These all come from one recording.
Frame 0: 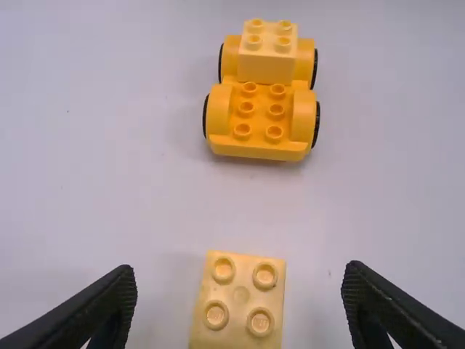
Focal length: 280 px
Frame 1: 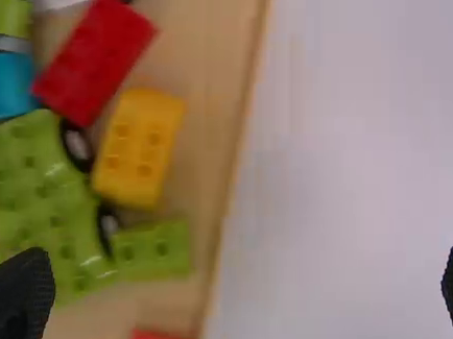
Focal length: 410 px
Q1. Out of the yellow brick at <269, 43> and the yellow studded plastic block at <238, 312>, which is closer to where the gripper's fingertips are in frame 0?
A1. The yellow studded plastic block

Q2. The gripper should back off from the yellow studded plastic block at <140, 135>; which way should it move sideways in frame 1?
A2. Right

